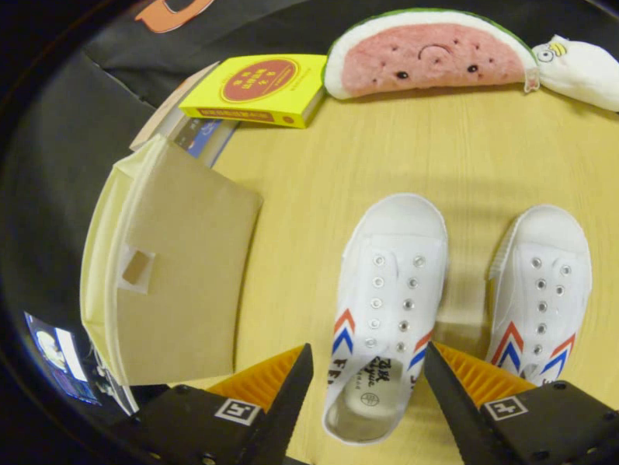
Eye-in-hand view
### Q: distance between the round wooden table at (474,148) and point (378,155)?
11.3 cm

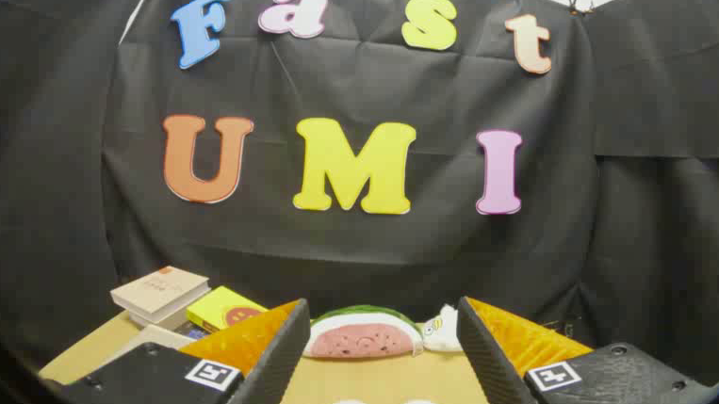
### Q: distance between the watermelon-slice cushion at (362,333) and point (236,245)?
49.4 cm

